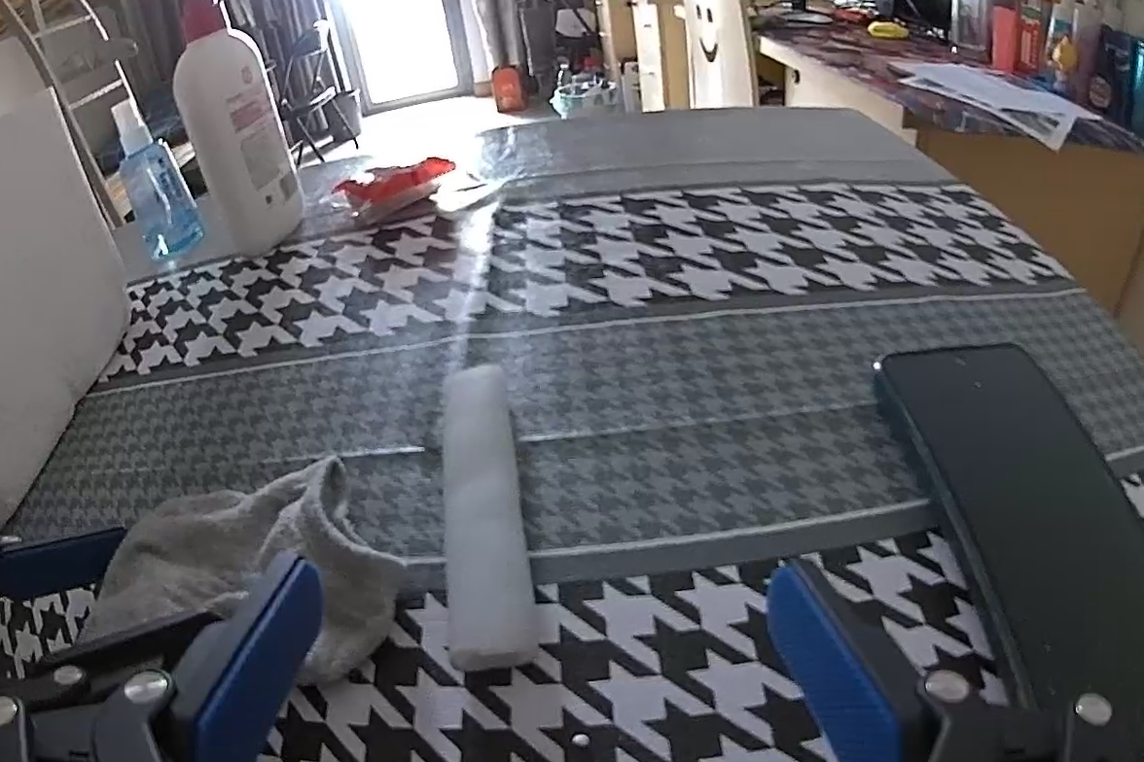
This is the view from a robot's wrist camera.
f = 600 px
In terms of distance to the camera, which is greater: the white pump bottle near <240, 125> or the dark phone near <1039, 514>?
the white pump bottle
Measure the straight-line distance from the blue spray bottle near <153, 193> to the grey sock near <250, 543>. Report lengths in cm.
33.2cm
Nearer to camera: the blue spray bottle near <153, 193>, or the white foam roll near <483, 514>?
the white foam roll
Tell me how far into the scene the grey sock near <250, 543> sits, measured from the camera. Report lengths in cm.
16.4cm
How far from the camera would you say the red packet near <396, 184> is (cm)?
32.7cm
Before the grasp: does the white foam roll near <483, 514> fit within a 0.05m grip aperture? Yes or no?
yes
